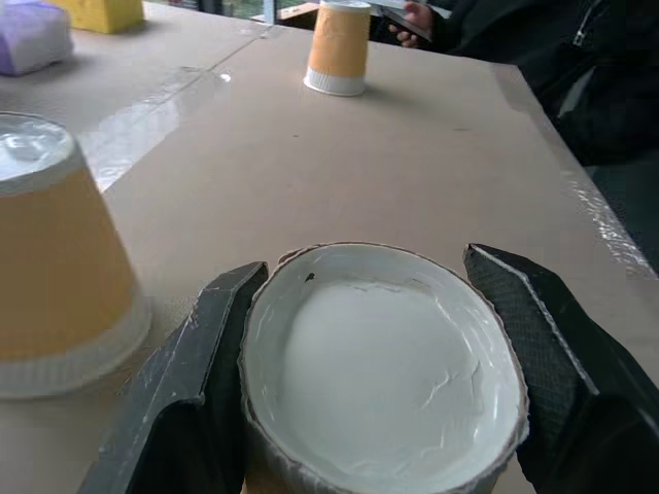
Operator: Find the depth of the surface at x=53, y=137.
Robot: 13.7 cm
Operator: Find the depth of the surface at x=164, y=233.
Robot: 22.9 cm
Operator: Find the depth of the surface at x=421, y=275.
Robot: 9.3 cm
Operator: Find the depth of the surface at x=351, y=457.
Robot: 6.4 cm
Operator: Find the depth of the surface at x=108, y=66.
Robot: 42.4 cm
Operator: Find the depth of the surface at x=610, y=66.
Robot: 77.8 cm
